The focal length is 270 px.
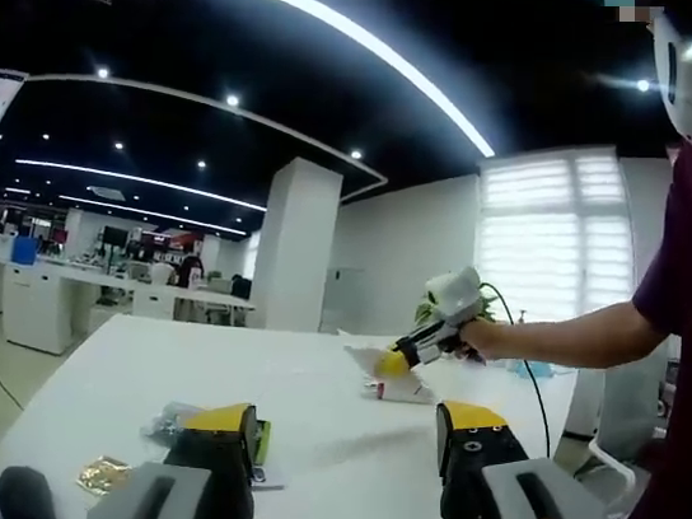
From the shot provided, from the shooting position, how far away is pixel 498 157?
2.60 metres

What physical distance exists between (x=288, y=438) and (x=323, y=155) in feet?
11.53

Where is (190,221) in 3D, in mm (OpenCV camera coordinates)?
(-3686, -962, 5605)

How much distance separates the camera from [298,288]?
3039 mm

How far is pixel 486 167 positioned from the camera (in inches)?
106.51

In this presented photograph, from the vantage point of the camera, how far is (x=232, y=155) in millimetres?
3487

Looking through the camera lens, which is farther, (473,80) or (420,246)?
(420,246)

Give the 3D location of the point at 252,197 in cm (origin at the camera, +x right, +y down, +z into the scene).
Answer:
(-176.6, -119.7, 482.8)

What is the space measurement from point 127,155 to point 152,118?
1284 mm

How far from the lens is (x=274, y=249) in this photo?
9.814 feet

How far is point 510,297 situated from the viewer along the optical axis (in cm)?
223.5

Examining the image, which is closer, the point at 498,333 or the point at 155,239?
the point at 498,333

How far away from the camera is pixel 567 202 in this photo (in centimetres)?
191.0

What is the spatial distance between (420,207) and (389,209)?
20.72 inches

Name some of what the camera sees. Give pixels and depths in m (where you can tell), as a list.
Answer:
- gold packet (103, 473)
- small bottle (397, 391)
- tabletop (305, 470): 0.228 m
- tube (372, 360): 0.361 m

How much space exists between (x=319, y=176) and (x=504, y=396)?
314.5 cm

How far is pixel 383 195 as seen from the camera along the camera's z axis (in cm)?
389.0

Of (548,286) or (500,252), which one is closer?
(548,286)
